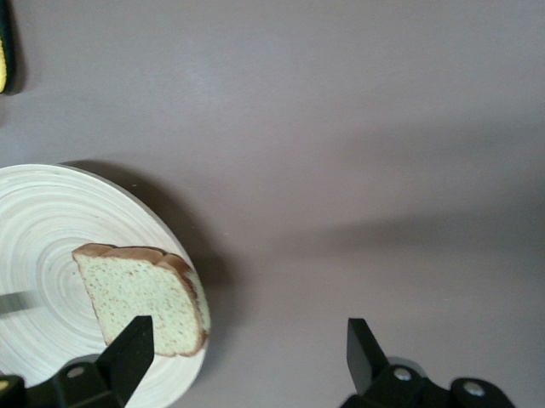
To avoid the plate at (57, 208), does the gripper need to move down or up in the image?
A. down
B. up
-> A.
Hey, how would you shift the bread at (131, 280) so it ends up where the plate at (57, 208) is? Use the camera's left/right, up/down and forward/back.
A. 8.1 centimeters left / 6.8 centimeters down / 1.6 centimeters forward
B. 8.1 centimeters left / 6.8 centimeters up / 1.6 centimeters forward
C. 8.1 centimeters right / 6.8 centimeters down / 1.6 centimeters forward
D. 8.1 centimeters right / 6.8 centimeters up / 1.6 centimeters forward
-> B.
